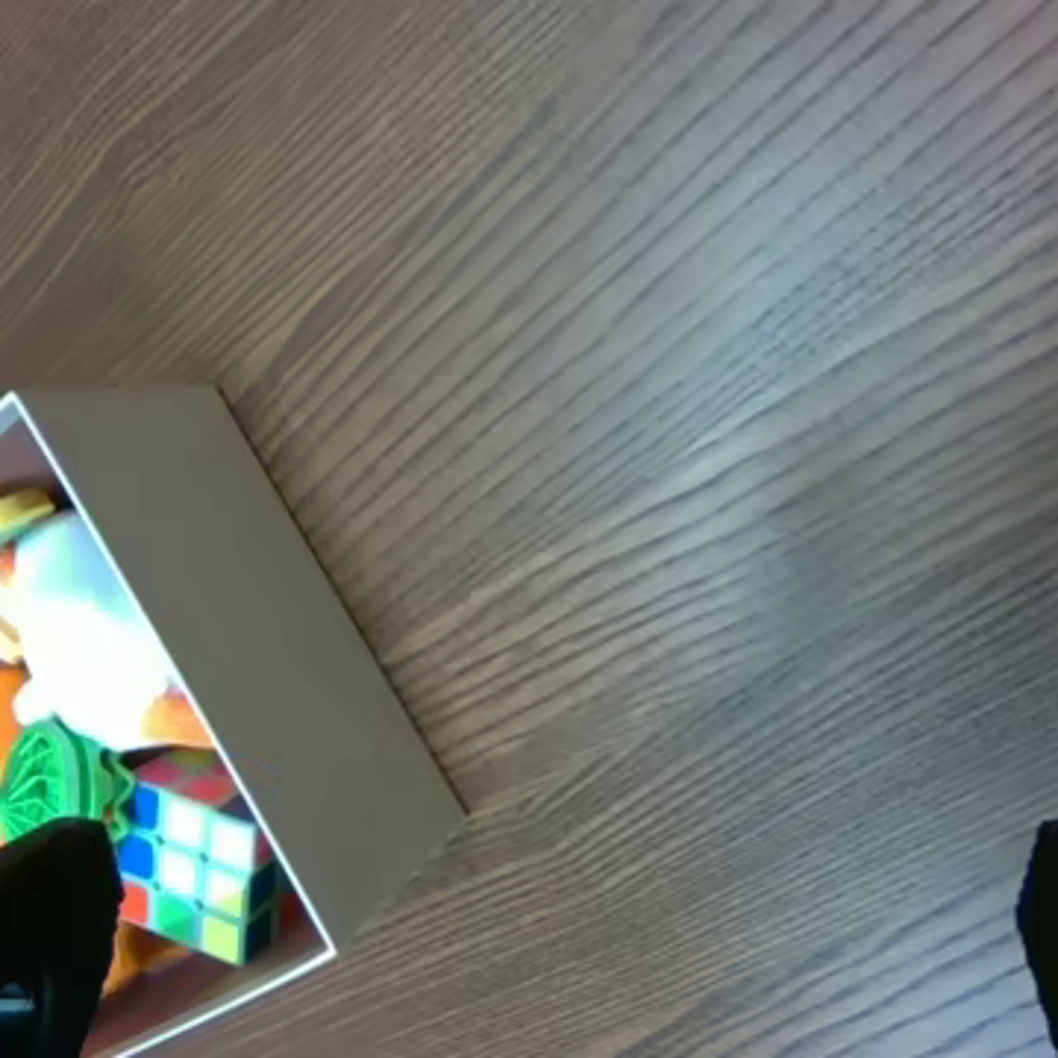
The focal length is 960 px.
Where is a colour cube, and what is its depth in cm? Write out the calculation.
Position in the image: (201, 877)
Edge pixels: (138, 767), (235, 962)
Span in the image = √((235 − 138)² + (962 − 767)²) = 218 px
Physical span ≈ 7.4 cm
Depth = focal length × physical span ÷ span in the image = 960 × 7.4 ÷ 218 = 32.6 cm
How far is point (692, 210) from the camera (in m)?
0.295
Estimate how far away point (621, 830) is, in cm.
33.5
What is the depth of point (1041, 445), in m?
0.273
